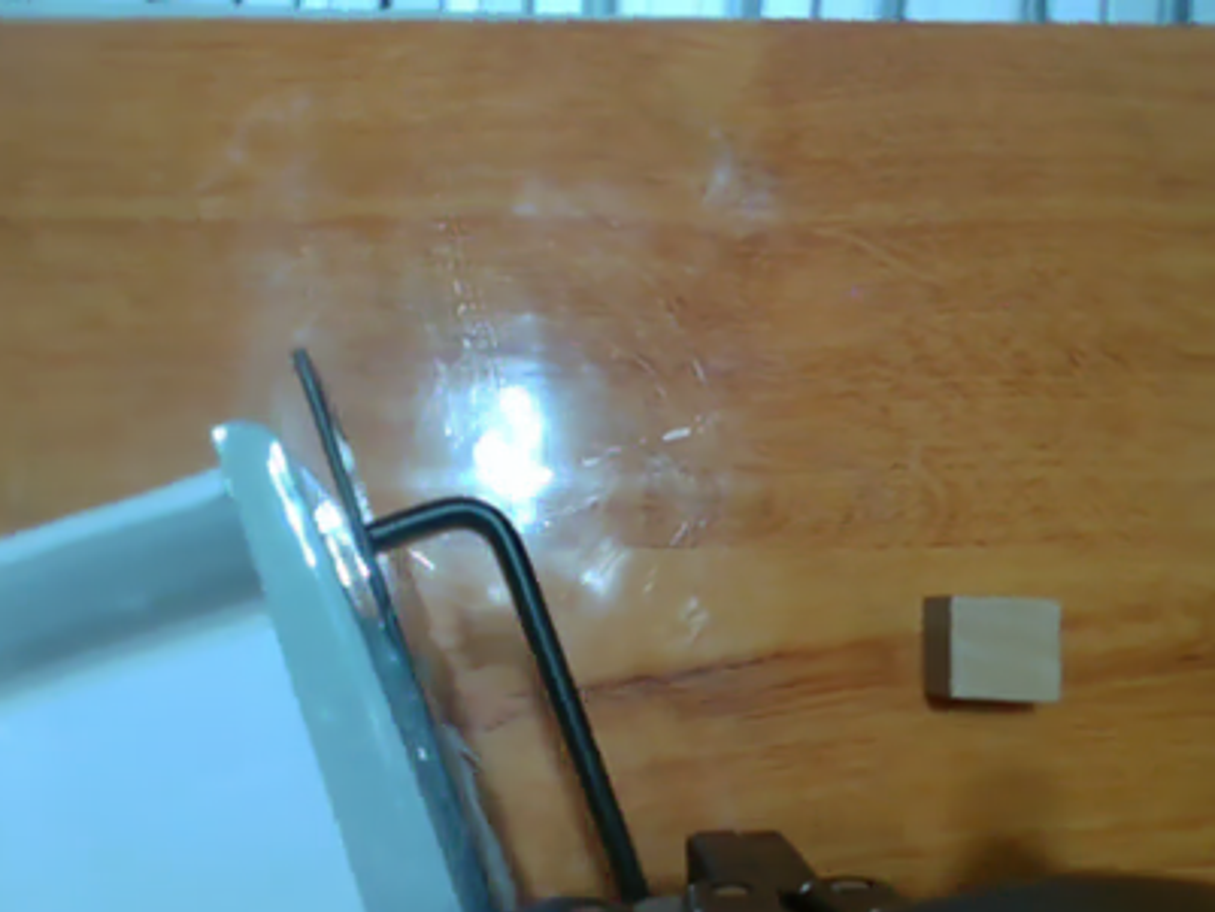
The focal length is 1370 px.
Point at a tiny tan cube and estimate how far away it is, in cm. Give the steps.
Location: (989, 634)
Opposite edges: (992, 598), (992, 701)
Span in pixels = 701 - 598 = 103 px
Physical span ~ 2.9 cm
Depth = focal length * physical span / span in pixels = 1370 * 2.9 / 103 = 38.6 cm
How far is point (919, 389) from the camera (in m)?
0.422
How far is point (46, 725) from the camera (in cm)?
31.5
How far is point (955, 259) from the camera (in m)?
0.425
